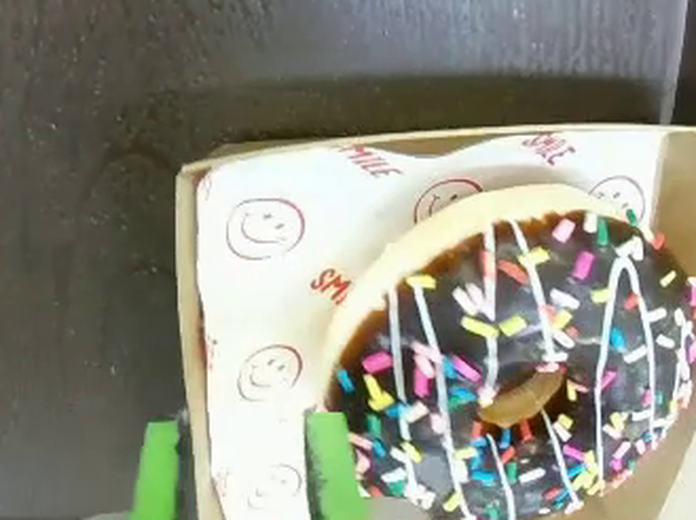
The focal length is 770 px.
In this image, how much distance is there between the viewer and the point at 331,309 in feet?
0.572

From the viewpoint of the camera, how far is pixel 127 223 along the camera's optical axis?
0.593ft

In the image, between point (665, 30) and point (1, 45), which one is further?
point (665, 30)

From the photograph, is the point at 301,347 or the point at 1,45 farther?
the point at 301,347

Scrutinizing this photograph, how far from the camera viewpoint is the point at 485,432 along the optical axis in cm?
17.9

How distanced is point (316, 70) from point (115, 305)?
0.079 m

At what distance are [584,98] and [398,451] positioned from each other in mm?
97

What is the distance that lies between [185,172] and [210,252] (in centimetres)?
1.9

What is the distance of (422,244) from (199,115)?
0.058m

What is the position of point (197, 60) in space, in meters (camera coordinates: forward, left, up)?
(0.164, 0.033, 0.044)

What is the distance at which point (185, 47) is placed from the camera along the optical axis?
0.162m

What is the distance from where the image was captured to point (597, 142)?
0.570 ft

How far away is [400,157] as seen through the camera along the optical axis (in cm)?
16.0

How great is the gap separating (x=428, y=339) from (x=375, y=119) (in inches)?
2.08

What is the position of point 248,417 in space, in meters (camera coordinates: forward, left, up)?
(0.184, 0.024, -0.039)

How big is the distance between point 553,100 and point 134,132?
10.1 centimetres

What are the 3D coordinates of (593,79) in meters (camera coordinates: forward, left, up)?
(0.181, -0.062, 0.044)

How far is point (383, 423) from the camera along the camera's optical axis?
17.0cm

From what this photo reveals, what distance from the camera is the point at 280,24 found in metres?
0.163

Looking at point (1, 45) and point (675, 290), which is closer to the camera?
point (1, 45)

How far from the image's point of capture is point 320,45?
167 mm
